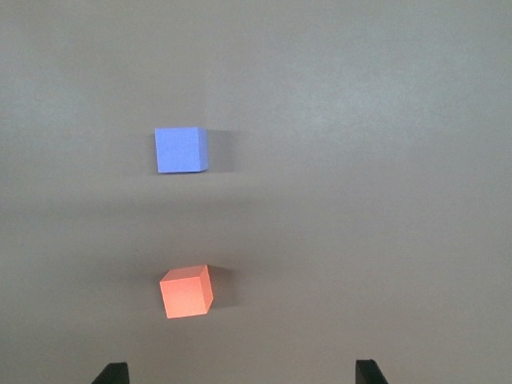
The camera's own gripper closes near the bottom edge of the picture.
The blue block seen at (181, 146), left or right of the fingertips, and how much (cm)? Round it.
left: 10 cm
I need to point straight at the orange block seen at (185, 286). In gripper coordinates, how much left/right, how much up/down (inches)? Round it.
left: 4 in, down: 3 in
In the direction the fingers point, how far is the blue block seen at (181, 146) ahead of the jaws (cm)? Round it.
38 cm
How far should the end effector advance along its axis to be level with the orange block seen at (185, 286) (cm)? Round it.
40 cm
